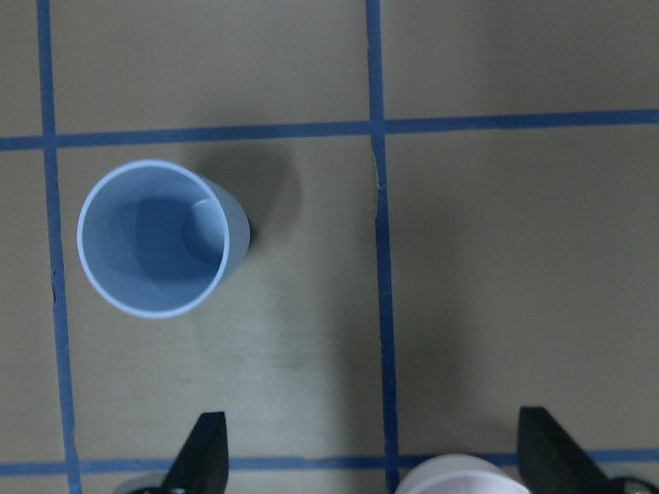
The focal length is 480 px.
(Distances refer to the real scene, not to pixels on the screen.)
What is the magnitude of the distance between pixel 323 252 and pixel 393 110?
11.3 centimetres

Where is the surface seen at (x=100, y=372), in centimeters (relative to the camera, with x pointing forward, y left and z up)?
(35.9, 17.5, -9.3)

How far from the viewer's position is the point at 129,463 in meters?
0.361

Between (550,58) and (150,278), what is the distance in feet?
1.010

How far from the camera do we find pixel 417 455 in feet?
1.152

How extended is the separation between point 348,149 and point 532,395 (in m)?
0.222

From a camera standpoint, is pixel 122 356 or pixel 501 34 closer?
pixel 501 34

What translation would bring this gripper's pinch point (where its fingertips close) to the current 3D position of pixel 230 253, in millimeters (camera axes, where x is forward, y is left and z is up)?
(100, 68, 55)

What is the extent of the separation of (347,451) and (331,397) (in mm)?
42

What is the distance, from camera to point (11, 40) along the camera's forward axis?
34.8 centimetres

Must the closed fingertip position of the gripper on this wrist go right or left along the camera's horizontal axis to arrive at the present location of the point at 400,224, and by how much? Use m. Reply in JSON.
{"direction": "right", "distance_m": 0.036}

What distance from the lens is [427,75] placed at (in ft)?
1.107

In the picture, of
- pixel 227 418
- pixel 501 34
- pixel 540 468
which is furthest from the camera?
pixel 227 418

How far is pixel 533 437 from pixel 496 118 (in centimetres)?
25.7

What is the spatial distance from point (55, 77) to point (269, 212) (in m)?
0.185

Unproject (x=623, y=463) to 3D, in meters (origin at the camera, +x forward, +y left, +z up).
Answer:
(0.344, -0.211, -0.156)

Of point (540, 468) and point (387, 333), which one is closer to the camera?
point (540, 468)

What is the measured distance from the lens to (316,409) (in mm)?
353

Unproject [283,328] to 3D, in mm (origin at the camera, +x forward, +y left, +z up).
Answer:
(352, 36, -59)

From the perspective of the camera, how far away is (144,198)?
0.967ft

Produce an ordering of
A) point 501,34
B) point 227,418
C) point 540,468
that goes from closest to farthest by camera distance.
point 540,468 < point 501,34 < point 227,418

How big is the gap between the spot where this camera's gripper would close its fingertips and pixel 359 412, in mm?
202

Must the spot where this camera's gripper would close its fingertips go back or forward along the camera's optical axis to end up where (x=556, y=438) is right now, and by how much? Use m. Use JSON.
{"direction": "back", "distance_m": 0.037}

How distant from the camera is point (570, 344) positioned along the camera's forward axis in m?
0.343

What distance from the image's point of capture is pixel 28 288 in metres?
0.359

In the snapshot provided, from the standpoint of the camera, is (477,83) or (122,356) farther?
(122,356)

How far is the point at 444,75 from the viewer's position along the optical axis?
337 millimetres
